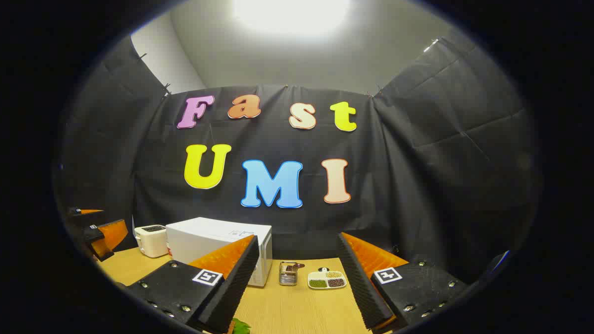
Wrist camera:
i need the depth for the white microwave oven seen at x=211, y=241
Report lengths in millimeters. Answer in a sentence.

The distance from the camera to the white microwave oven seen at x=211, y=241 is 448 mm.

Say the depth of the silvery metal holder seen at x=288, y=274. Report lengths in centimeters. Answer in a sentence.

The depth of the silvery metal holder seen at x=288, y=274 is 51.0 cm.

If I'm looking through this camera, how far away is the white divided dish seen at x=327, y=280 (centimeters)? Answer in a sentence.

The z-distance from the camera to the white divided dish seen at x=327, y=280 is 51.7 cm.

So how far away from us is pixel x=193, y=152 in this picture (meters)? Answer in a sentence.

In this image, the depth of pixel x=193, y=152 is roughly 0.870 m.

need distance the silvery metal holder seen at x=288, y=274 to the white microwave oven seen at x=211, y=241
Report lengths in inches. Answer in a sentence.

Taking depth into account, the silvery metal holder seen at x=288, y=274 and the white microwave oven seen at x=211, y=241 are 13.4 in apart.

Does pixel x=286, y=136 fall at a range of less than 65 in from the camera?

Yes.

